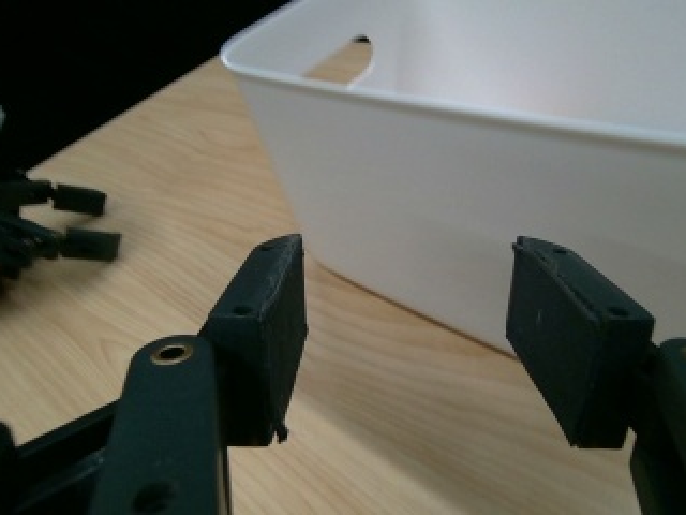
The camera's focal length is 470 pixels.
### Is the white bin at pixel (582, 204) more distant from the camera than 3.4in? Reply YES or NO.
YES

### Who's farther from the camera here, pixel (133, 260) or pixel (515, 89)?
pixel (133, 260)

### From this vantage point, how far off is pixel (159, 108) in inches?
roughly 23.4in

### distance from camera to pixel (144, 453) in inches?
roughly 2.1in

### Say whether pixel (376, 177) sits closer to the lens than pixel (22, 177) does. Reply YES or NO.
YES

### Looking at this photo, what's the depth of pixel (7, 322) in inches?
roughly 14.4in

